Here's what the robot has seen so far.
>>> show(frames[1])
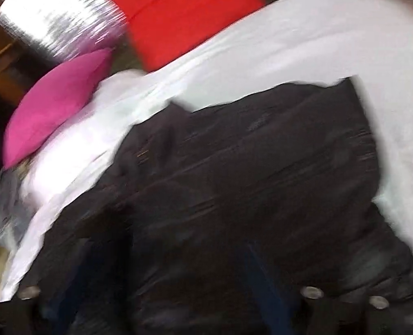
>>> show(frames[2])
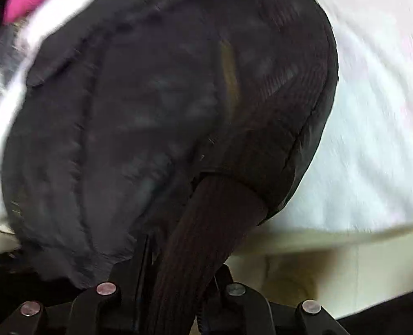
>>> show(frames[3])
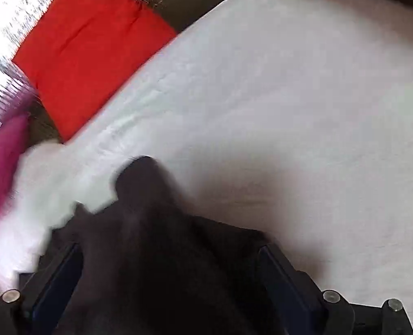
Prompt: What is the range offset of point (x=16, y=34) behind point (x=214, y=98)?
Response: 8.7 in.

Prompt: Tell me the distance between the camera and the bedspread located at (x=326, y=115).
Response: 8.2 in.

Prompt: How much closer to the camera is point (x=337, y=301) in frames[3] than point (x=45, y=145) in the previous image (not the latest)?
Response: 8.0 in.

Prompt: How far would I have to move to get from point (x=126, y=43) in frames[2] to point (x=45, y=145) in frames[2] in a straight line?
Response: 6.5 in.

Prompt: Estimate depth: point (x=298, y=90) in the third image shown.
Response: 9.2 in.

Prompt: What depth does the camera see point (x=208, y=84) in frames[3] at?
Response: 12.5 in.

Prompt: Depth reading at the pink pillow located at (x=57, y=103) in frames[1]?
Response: 19.7 in.

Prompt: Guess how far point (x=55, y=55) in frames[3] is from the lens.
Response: 20.7 in.

